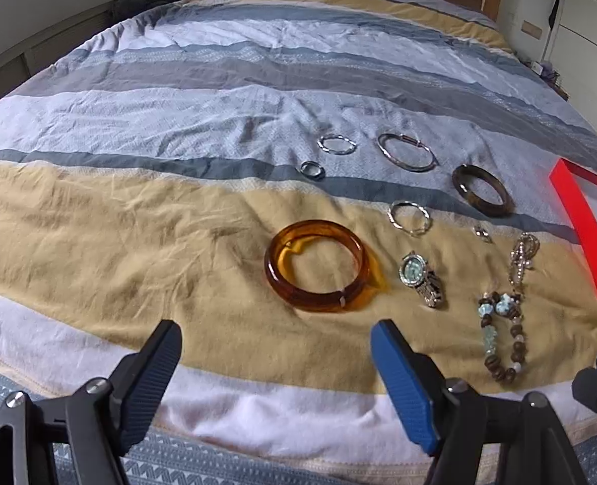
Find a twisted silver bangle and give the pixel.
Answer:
(337,144)

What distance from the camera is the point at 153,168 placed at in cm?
27.9

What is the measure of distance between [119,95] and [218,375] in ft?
1.476

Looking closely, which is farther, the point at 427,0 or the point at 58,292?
the point at 427,0

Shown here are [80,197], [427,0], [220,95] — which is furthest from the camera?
[427,0]

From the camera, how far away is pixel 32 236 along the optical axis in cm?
21.3

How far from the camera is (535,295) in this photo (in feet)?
0.716

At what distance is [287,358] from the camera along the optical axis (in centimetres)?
17.6

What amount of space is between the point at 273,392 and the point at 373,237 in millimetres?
139

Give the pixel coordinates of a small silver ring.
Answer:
(313, 170)

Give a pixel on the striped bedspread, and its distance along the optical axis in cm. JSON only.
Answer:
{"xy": [90, 222], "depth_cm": 22.9}

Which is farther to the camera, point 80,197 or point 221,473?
point 80,197

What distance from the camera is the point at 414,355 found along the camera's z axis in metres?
0.090

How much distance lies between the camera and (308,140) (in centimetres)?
31.8

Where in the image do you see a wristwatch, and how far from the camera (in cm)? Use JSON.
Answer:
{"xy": [420, 277], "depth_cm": 21.5}

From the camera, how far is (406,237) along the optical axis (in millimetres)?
245

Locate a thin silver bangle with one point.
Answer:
(408,151)

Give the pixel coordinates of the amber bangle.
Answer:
[316,272]

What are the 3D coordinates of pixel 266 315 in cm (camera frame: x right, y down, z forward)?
(-2.0, 4.6, 19.2)

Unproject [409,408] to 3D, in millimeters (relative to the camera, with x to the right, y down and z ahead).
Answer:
(33, 48, 76)

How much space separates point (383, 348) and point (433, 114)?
404mm

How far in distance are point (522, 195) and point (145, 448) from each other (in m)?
0.429

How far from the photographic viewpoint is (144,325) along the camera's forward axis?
18.3 centimetres
